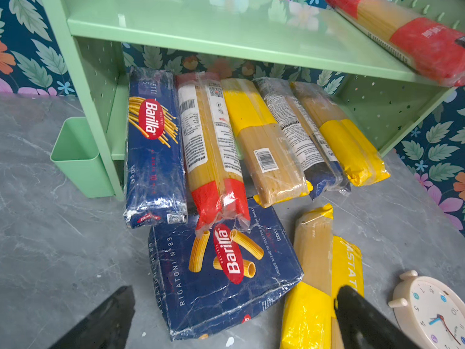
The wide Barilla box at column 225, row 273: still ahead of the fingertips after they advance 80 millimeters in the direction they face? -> yep
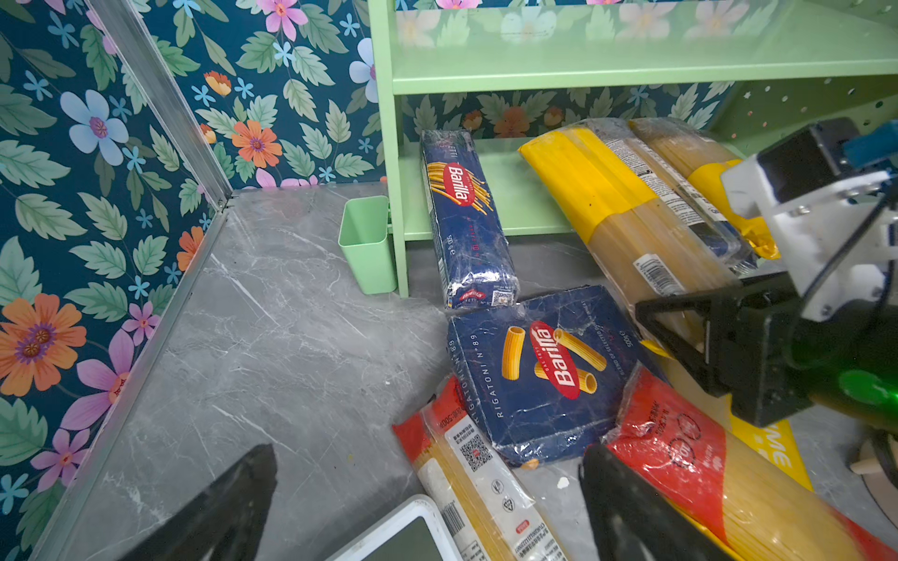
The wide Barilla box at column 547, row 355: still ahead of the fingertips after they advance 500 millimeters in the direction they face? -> nope
